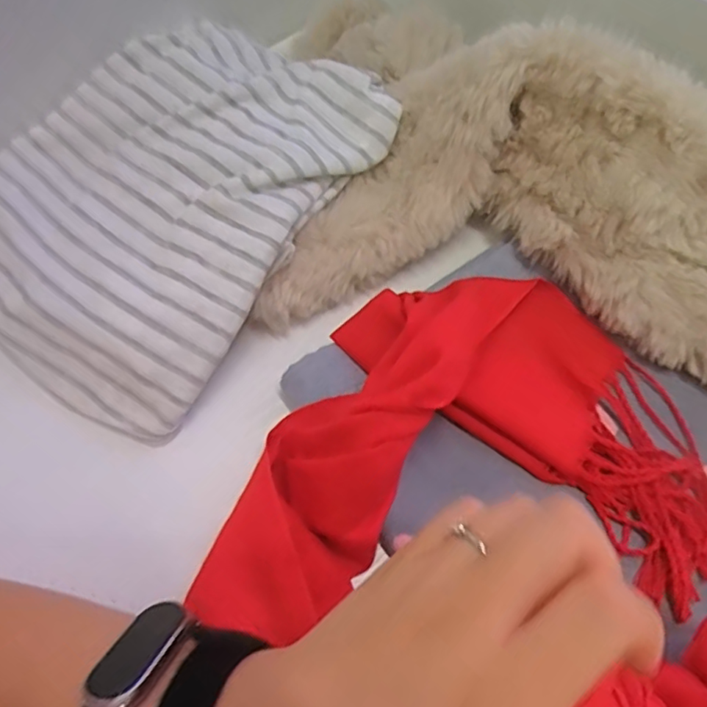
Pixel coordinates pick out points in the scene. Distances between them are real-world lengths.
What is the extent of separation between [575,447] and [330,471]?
136 millimetres

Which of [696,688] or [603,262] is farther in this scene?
[603,262]

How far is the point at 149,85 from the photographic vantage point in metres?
0.41

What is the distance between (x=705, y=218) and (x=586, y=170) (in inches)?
2.74

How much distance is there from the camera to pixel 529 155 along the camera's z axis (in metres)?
0.36

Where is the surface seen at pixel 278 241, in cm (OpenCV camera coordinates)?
(-4.5, -6.8, 34.6)

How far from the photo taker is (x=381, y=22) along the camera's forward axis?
0.42 m

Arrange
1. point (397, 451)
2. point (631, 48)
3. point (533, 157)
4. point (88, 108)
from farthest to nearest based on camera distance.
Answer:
point (88, 108), point (533, 157), point (631, 48), point (397, 451)

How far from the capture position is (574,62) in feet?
1.05

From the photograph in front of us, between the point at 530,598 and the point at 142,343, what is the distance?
251 mm

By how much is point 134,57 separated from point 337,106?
16.4 centimetres

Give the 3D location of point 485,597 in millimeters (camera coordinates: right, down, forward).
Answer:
(39, 72, 170)

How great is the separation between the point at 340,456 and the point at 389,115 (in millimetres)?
232

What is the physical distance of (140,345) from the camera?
13.06 inches

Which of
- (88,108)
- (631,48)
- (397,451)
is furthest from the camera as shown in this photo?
(88,108)

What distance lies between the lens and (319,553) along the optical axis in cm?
29.7

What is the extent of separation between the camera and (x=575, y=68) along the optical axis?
32.3 cm

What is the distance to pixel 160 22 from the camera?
43.1 centimetres

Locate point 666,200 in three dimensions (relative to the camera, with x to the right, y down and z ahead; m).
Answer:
(0.175, -0.086, 0.320)

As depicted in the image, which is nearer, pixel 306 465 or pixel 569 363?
pixel 306 465

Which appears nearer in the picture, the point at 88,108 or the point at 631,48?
the point at 631,48

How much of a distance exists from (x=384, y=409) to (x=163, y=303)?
151mm

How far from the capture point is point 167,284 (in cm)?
34.4
